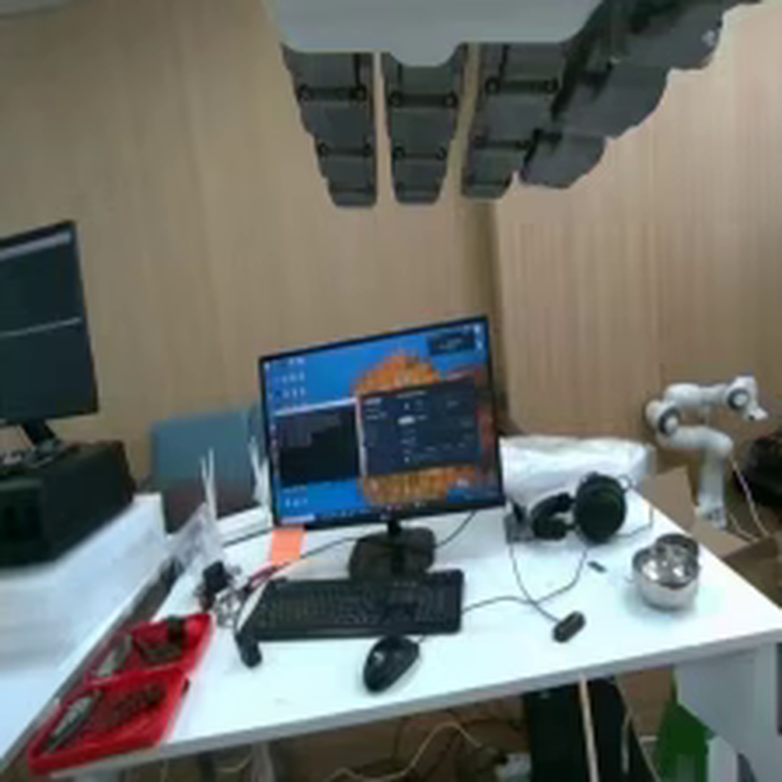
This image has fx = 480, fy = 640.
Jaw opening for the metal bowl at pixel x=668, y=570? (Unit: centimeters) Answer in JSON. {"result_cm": 10.3}
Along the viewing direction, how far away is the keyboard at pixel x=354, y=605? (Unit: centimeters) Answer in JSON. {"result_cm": 95.4}
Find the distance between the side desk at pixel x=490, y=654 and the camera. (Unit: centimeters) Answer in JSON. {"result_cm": 79.1}
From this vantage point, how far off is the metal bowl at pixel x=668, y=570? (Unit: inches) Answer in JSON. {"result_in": 32.5}
